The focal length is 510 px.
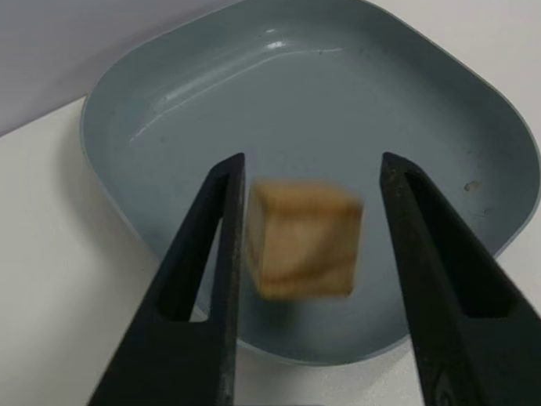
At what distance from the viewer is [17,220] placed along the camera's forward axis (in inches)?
6.75

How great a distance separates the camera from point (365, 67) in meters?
0.21

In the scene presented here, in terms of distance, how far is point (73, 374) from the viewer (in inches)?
5.77

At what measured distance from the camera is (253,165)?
0.605 ft

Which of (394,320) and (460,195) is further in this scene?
(460,195)

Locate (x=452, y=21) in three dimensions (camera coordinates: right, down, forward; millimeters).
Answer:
(91, -90, 246)

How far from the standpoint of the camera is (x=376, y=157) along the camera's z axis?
7.49 inches

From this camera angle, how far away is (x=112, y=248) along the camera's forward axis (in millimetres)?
169

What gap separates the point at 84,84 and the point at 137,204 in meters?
0.07

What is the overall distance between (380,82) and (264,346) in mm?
119

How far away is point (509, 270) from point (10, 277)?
6.50 inches

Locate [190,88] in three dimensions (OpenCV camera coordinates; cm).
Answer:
(-3.1, -4.5, 19.8)

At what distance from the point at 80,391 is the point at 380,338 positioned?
3.41 inches

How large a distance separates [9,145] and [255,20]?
10.9 centimetres

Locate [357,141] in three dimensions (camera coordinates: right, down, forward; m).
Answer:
(0.033, -0.024, 0.194)

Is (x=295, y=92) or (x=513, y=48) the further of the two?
(x=513, y=48)

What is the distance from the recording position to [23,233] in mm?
169

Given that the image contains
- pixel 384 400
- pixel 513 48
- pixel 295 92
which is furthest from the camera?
pixel 513 48

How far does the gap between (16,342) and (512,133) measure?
176mm

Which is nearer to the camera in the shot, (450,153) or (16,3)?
(16,3)

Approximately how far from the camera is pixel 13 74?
0.18m

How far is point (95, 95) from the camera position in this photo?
17.1cm

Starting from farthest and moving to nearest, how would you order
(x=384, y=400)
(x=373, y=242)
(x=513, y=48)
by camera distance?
1. (x=513, y=48)
2. (x=373, y=242)
3. (x=384, y=400)
